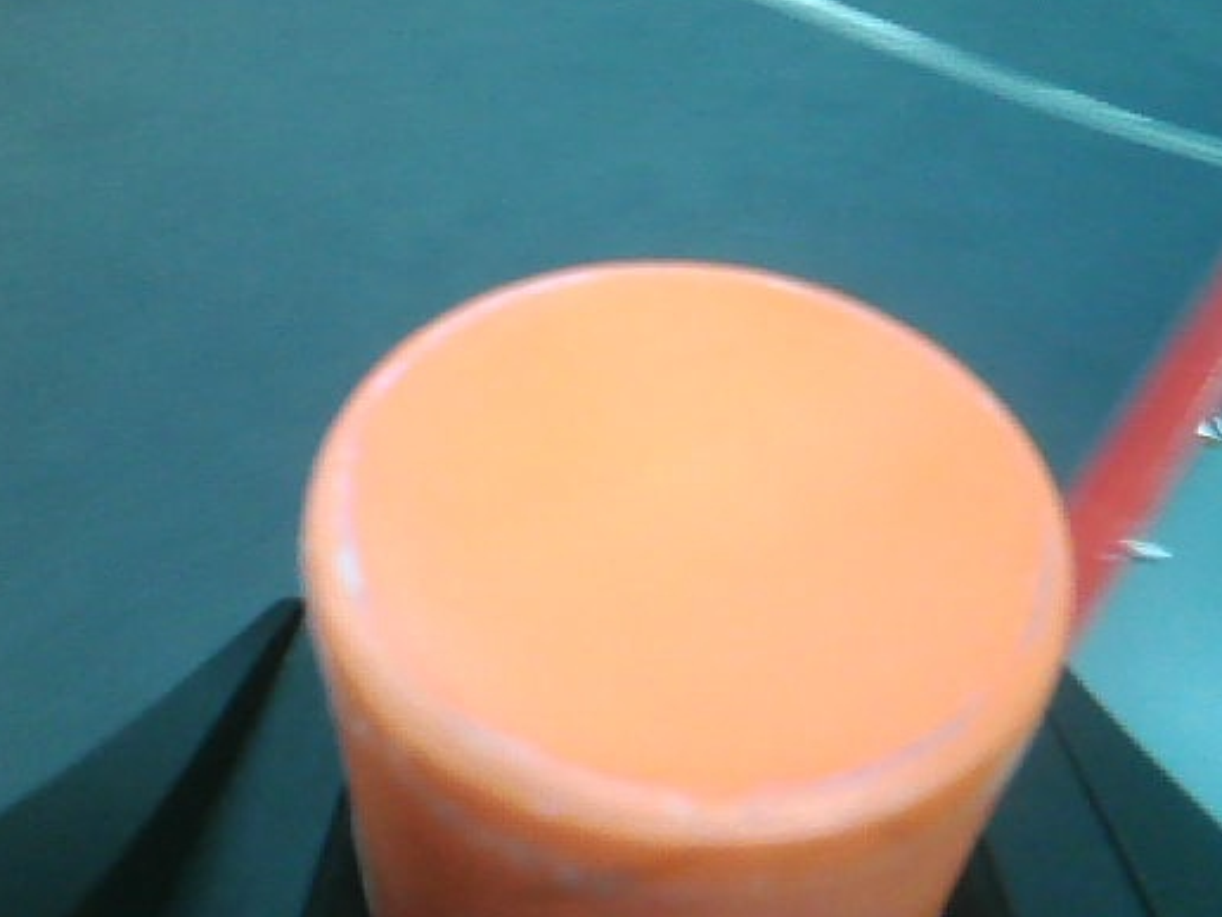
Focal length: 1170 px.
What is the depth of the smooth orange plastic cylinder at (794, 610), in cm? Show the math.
Actual size ≈ 4.9 cm
Opposite edges: (309, 610), (1071, 610)
Size in the image = 1071 − 309 = 762 px
Distance from the camera = focal length × actual size ÷ size in the image = 1170 × 4.9 ÷ 762 = 7.5 cm
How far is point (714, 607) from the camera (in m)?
0.075
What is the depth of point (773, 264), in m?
0.632
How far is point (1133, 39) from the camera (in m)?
0.792
